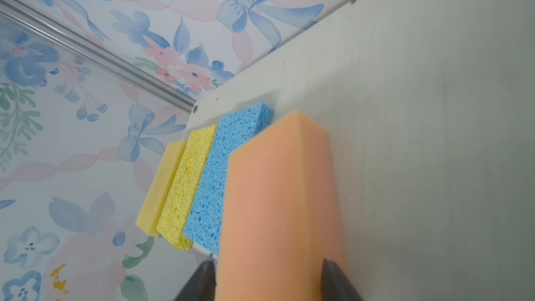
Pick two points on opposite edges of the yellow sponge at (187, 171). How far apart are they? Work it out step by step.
Physical span ≈ 13.0 cm
Opposite edges: (172, 244), (196, 130)
Span in the image = √((196 - 172)² + (244 - 130)²) = 116 px
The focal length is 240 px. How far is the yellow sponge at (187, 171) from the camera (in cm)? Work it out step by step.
Distance = focal length · physical span / span in the image = 240 · 13.0 / 116 = 26.9 cm
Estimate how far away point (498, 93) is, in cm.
9.4
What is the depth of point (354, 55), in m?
0.16
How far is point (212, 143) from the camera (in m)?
0.26
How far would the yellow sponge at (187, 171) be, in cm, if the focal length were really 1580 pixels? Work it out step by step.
Distance = focal length · physical span / span in the image = 1580 · 13.0 / 116 = 177.1 cm
